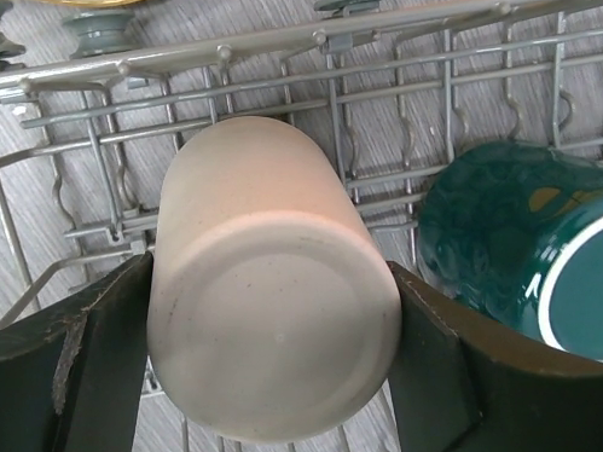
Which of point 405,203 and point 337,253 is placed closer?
point 337,253

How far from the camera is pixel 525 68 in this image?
24.8 centimetres

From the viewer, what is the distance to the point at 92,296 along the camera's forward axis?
10.5 centimetres

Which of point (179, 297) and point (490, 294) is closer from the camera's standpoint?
point (179, 297)

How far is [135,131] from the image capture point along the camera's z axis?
22.4cm

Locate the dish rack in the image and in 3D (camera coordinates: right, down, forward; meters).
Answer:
[469,117], at (0.089, -0.057, 0.252)

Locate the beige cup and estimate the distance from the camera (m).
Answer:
(266, 336), 0.112 m

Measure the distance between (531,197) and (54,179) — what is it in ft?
0.696

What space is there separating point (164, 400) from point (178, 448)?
3.5 cm

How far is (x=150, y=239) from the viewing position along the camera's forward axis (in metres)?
0.242

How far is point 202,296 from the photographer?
4.19 inches

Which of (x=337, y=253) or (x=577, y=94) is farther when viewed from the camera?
(x=577, y=94)

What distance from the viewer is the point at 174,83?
225 millimetres

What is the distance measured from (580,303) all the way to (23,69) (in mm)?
205

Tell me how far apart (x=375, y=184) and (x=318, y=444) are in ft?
0.553

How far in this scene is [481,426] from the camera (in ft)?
0.258

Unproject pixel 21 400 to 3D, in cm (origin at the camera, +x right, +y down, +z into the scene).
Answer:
(-4.2, 2.6, 6.9)

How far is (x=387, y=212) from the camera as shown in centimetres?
26.0

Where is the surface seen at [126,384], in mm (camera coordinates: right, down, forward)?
(-44, 40, 117)
